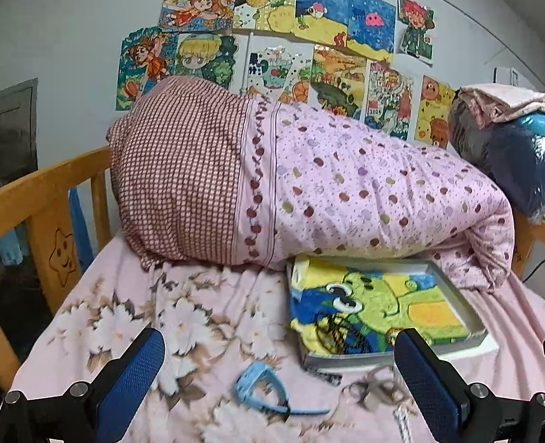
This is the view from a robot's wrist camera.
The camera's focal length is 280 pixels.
**Question:** Find a white tray. Give the pixel, then the depth in mm. (Use "missing" if it's out of view.)
**Answer:** (474, 315), 392 millimetres

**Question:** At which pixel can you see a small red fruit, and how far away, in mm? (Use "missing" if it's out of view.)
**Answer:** missing

